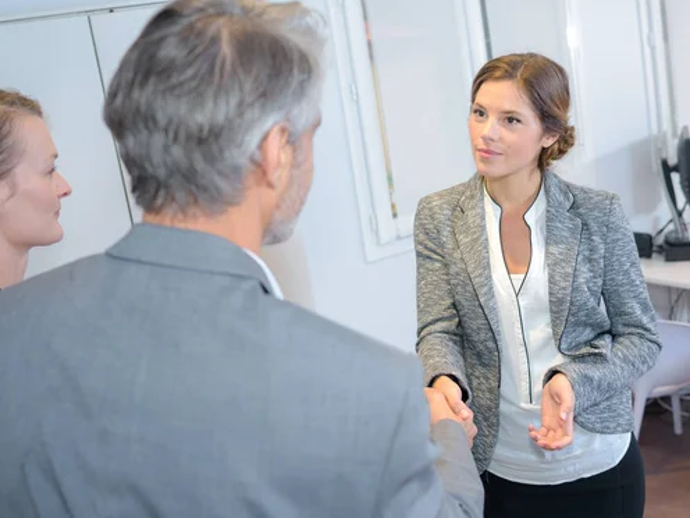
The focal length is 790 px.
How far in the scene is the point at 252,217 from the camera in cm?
82

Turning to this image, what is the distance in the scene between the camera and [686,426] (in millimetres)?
3353

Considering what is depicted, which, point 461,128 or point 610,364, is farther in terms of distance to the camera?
point 461,128

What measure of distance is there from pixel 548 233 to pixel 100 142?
1386mm

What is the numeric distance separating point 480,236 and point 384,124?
1374 millimetres

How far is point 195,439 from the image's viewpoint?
722 millimetres

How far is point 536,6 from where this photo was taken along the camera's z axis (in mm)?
3283

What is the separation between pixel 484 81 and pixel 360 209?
1.20 m

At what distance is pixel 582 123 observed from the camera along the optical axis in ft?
11.1

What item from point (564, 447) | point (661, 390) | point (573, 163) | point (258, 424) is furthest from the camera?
point (573, 163)

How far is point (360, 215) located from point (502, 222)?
124 centimetres

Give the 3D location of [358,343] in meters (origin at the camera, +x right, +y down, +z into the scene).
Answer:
(0.01, 0.08, 0.74)

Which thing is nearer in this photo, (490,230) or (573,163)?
(490,230)

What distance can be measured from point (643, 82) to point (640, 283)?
2.32 m

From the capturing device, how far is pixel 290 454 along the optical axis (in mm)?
720

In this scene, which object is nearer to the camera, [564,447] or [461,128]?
[564,447]

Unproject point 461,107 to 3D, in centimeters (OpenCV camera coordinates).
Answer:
(46, -59, 308)

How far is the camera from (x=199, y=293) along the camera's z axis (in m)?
0.75

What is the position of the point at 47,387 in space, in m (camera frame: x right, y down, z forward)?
(-0.28, 0.12, 0.76)

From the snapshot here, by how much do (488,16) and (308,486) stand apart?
2.75 meters

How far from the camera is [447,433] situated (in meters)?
1.02

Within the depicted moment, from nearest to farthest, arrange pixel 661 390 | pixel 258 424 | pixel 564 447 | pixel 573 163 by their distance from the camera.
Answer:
1. pixel 258 424
2. pixel 564 447
3. pixel 661 390
4. pixel 573 163

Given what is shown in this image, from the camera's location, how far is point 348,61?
2799 millimetres
